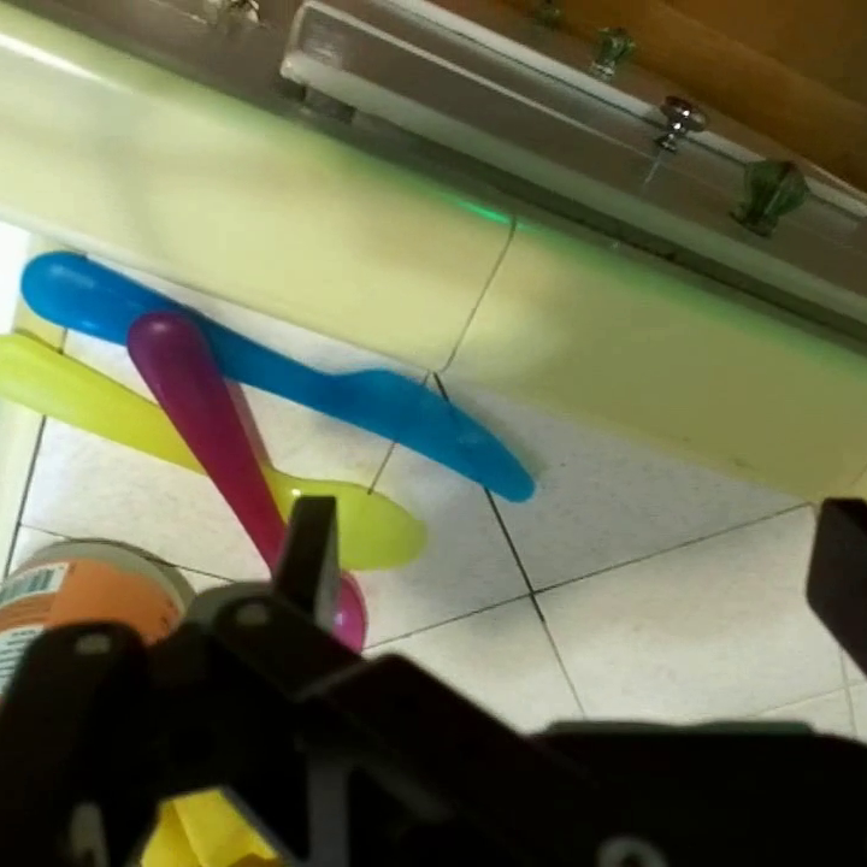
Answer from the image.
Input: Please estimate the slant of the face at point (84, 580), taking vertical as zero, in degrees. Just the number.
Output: 0
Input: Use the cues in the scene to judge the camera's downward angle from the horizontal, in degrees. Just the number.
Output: 57
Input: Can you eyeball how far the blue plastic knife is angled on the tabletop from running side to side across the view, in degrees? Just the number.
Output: 28
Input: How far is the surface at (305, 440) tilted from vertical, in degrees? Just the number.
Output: 90
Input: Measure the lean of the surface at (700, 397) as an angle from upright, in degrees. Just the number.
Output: 89
